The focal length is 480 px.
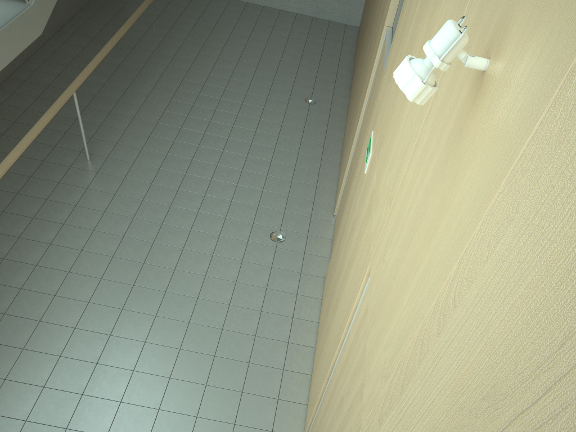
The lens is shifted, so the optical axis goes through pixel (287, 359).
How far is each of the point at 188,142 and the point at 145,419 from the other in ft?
13.4

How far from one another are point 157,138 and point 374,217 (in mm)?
4778

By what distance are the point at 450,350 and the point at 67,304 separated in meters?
4.24

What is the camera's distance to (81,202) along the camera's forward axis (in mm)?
5323

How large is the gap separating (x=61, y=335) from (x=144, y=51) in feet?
18.5

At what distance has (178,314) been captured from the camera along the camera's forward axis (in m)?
4.61

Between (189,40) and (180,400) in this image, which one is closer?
(180,400)

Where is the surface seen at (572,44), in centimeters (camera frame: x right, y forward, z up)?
(47, 79, 52)

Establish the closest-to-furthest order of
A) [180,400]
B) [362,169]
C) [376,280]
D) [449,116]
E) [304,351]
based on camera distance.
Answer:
1. [449,116]
2. [376,280]
3. [362,169]
4. [180,400]
5. [304,351]

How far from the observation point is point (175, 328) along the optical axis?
14.8 ft

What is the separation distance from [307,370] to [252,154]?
345cm

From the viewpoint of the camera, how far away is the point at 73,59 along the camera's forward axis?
707 cm

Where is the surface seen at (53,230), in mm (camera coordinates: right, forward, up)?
(-2467, 5020, 1352)

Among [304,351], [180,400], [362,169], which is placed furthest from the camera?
[304,351]

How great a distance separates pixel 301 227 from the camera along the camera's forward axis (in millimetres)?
5609

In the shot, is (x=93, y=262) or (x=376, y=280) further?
(x=93, y=262)

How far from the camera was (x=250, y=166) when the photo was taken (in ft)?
20.2

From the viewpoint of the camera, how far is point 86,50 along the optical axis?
7.27 metres

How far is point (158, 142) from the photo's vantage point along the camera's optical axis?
243 inches

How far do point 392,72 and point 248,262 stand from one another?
2.52m

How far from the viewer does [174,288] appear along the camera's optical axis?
4794mm

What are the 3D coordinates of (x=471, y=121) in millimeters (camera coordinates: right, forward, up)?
(475, 1240, 616)
